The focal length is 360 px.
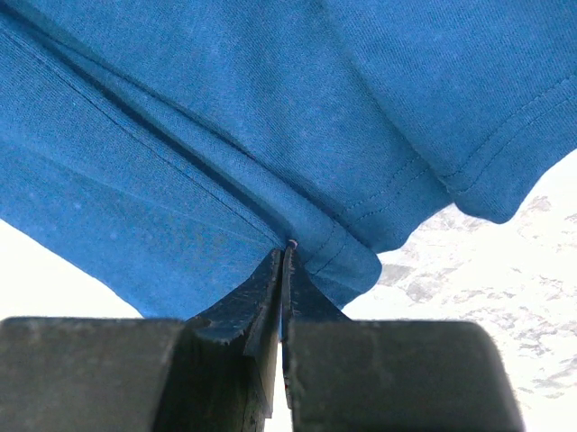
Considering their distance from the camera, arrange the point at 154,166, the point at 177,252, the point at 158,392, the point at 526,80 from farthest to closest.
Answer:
the point at 177,252 > the point at 154,166 > the point at 526,80 > the point at 158,392

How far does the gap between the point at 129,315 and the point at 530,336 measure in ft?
0.692

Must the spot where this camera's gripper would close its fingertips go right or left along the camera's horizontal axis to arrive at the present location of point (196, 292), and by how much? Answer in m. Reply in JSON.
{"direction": "left", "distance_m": 0.044}

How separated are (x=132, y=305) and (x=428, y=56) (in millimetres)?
173

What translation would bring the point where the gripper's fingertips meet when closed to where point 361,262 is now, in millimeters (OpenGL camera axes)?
(33, -2, -2)

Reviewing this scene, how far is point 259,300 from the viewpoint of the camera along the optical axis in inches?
3.59

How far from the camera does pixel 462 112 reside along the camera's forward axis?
11.9 centimetres

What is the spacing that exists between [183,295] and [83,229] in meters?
0.055

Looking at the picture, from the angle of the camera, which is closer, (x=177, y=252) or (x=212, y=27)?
(x=212, y=27)

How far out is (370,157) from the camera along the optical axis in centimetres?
13.3

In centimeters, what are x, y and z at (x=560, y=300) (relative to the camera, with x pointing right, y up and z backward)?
(12.8, -4.2, -16.9)

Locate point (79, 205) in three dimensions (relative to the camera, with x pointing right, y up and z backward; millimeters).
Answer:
(-95, 4, -154)

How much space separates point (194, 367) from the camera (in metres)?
0.038

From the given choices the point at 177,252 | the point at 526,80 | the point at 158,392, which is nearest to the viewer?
the point at 158,392

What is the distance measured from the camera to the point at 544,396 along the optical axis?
20.9 cm

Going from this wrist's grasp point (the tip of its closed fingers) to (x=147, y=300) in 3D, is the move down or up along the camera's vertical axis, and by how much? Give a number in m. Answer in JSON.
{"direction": "down", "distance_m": 0.025}

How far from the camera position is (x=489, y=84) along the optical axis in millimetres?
115

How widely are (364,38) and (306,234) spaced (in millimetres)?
74

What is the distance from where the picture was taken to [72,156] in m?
0.136

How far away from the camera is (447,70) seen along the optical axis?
11.3 centimetres

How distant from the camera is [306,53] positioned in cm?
11.7

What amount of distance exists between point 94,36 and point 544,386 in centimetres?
28.0

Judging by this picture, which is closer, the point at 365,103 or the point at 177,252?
the point at 365,103

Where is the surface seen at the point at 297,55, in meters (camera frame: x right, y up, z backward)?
(0.001, 0.053, -0.118)

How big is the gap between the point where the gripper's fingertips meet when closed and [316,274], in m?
0.020

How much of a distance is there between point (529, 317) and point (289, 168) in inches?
5.65
